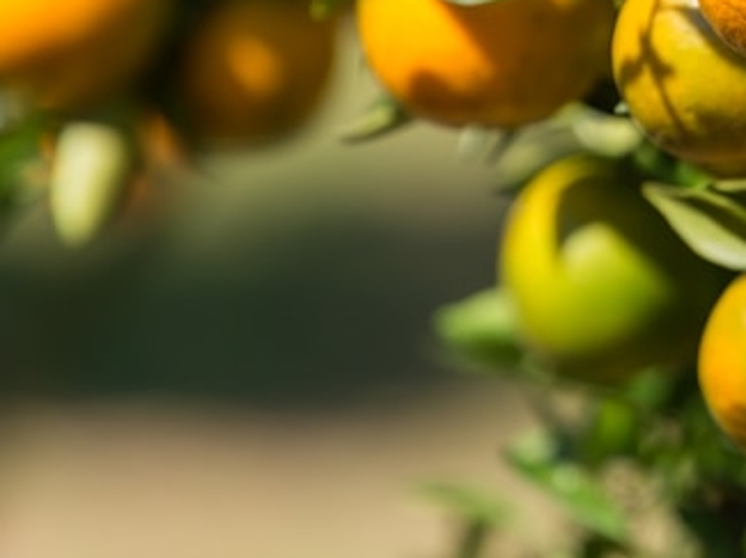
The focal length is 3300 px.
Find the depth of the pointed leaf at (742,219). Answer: Around 0.833 meters.
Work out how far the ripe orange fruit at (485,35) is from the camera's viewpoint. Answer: Roughly 0.905 meters.
